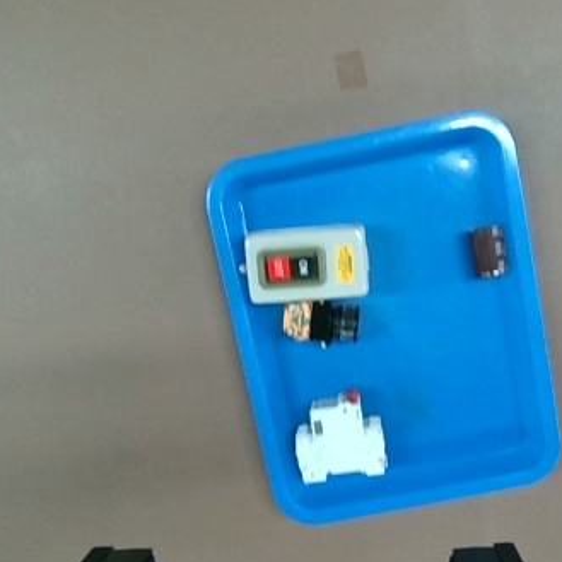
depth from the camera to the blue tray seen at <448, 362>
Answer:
61.2 cm
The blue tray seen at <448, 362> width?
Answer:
26.4 cm
